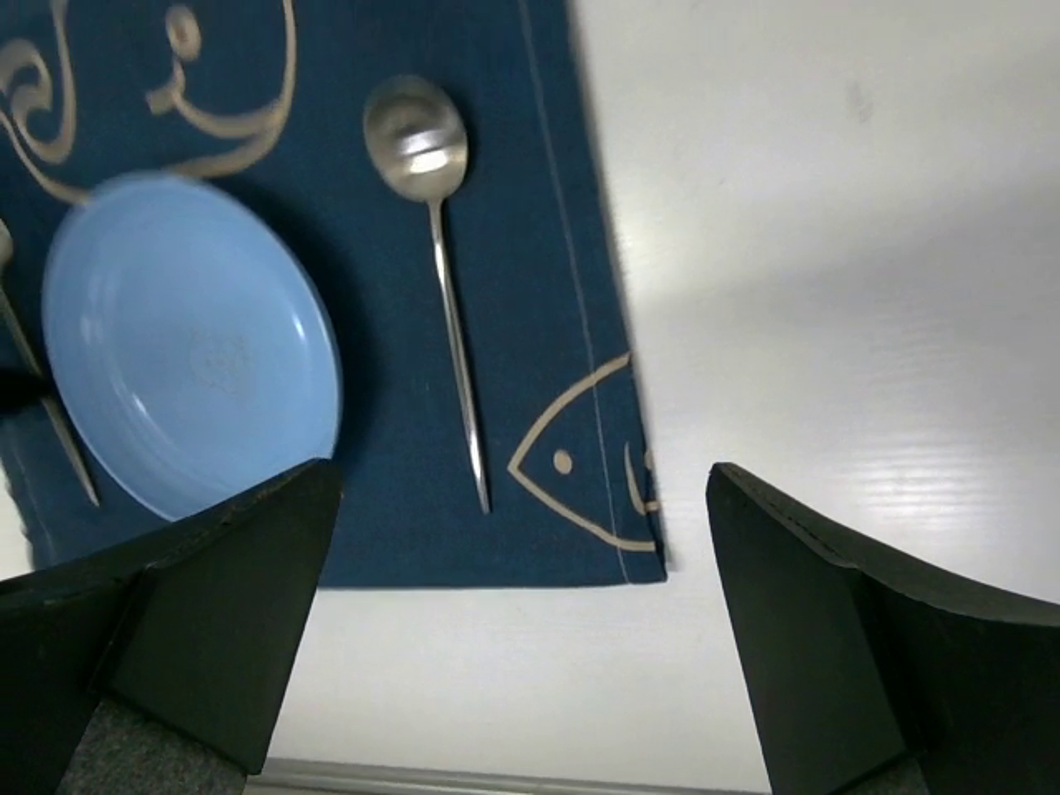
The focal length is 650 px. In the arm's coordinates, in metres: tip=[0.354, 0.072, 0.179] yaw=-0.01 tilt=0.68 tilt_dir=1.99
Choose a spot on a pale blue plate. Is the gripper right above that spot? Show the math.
Pale blue plate: pixel (189, 338)
Going straight down, the gripper lands at: (650, 345)
Error right in the picture ≈ -0.268 m
Error up in the picture ≈ -0.010 m
Picture right, in the arm's axes = (cos(yaw), sin(yaw)) = (cos(-0.01), sin(-0.01)) = (1.000, -0.010)
Picture up, in the arm's axes = (-sin(yaw), cos(yaw)) = (0.010, 1.000)
Move = error right × picture right + error up × picture up = -0.268 × (1.000, -0.010) + (-0.010) × (0.010, 1.000) = (-0.268, -0.007) m
New position = tip + move = (0.354, 0.072) + (-0.268, -0.007) = (0.086, 0.065) m
Distance to move = √((-0.268)² + (-0.007)²) = 0.268 m
Lined up (within 0.02 m)? 0.268 ≥ 0.02, so no
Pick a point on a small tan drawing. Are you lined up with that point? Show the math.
Small tan drawing: pixel (565, 464)
Going straight down, the gripper lands at: (650, 345)
Error right in the picture ≈ -0.039 m
Error up in the picture ≈ -0.062 m
Picture right, in the arm's axes = (cos(yaw), sin(yaw)) = (cos(-0.01), sin(-0.01)) = (1.000, -0.010)
Picture up, in the arm's axes = (-sin(yaw), cos(yaw)) = (0.010, 1.000)
Move = error right × picture right + error up × picture up = -0.039 × (1.000, -0.010) + (-0.062) × (0.010, 1.000) = (-0.040, -0.062) m
New position = tip + move = (0.354, 0.072) + (-0.040, -0.062) = (0.314, 0.010) m
Distance to move = √((-0.040)² + (-0.062)²) = 0.074 m
Lined up (within 0.02 m)? 0.074 ≥ 0.02, so no
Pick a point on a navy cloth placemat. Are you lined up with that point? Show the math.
Navy cloth placemat: pixel (240, 95)
Going straight down, the gripper lands at: (650, 345)
Error right in the picture ≈ -0.213 m
Error up in the picture ≈ 0.120 m
Picture right, in the arm's axes = (cos(yaw), sin(yaw)) = (cos(-0.01), sin(-0.01)) = (1.000, -0.010)
Picture up, in the arm's axes = (-sin(yaw), cos(yaw)) = (0.010, 1.000)
Move = error right × picture right + error up × picture up = -0.213 × (1.000, -0.010) + 0.120 × (0.010, 1.000) = (-0.212, 0.122) m
New position = tip + move = (0.354, 0.072) + (-0.212, 0.122) = (0.142, 0.194) m
Distance to move = √((-0.212)² + 0.122²) = 0.245 m
Lined up (within 0.02 m)? 0.245 ≥ 0.02, so no
